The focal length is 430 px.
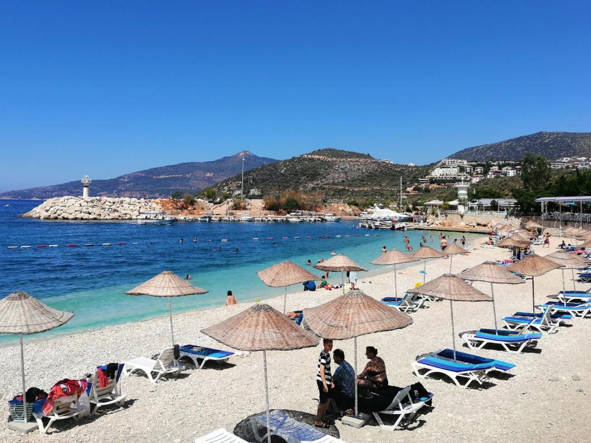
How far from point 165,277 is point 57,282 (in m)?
15.8

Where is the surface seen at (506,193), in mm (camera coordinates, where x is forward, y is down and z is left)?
(77707, -4888, -37013)

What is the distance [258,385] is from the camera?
734 centimetres

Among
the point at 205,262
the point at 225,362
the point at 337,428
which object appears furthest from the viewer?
the point at 205,262

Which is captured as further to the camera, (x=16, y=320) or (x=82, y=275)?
(x=82, y=275)

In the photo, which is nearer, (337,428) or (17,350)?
(337,428)

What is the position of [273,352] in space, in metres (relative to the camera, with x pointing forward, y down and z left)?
(9.00, 2.72, 0.46)

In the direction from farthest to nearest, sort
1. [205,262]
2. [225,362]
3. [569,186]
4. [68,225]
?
1. [68,225]
2. [569,186]
3. [205,262]
4. [225,362]

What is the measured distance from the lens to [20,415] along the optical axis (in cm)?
587

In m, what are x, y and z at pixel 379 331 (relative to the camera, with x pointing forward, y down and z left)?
(5.23, 1.31, -1.00)

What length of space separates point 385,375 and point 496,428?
1464 millimetres

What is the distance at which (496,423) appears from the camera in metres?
5.76

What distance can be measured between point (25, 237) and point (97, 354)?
45771mm

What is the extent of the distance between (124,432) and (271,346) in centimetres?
267

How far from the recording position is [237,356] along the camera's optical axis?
9034 mm

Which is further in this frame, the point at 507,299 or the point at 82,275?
the point at 82,275

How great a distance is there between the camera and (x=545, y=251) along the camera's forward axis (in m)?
28.4

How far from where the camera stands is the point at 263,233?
57891 millimetres

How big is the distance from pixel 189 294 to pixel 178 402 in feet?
8.01

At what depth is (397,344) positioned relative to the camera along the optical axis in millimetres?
9570

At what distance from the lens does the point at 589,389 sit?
270 inches

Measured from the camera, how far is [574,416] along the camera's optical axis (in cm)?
595

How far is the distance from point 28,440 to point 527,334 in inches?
352
